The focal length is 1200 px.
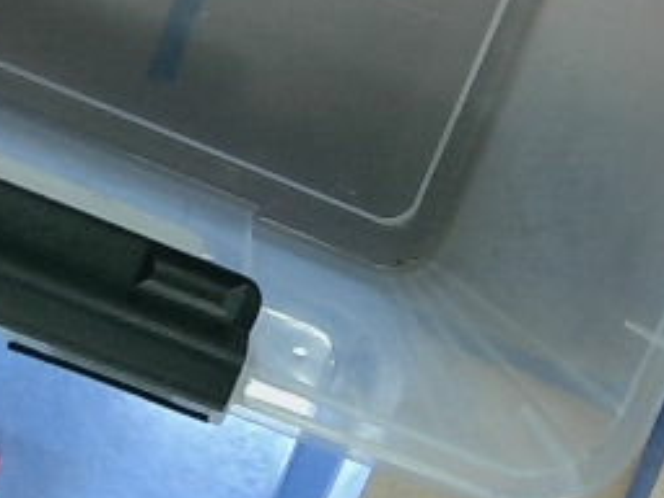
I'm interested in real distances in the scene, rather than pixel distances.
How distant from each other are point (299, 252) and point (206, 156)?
50 mm

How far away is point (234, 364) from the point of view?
28.5 centimetres

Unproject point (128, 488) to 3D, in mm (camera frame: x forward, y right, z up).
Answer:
(468, -79, -93)

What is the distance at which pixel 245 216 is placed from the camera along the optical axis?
1.465 ft

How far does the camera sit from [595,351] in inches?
12.82

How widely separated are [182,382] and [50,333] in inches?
1.31

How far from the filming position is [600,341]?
0.325 metres

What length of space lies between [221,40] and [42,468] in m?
0.178

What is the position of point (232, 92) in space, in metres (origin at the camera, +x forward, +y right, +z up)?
(0.443, -0.037, 0.059)

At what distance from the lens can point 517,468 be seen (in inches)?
11.99

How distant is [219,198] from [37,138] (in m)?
0.070

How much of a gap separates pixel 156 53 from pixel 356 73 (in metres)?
0.075

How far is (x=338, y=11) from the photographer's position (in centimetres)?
44.3

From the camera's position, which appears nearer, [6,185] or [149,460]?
[6,185]

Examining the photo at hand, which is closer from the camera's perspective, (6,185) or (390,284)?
(6,185)

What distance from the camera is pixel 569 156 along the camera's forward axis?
391 millimetres

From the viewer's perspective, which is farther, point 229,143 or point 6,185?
point 229,143

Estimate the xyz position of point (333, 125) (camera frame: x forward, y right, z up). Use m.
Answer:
(0.451, 0.000, 0.046)

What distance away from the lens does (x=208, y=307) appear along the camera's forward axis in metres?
0.290

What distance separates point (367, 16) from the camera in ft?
1.459

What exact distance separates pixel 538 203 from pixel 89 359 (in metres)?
0.174
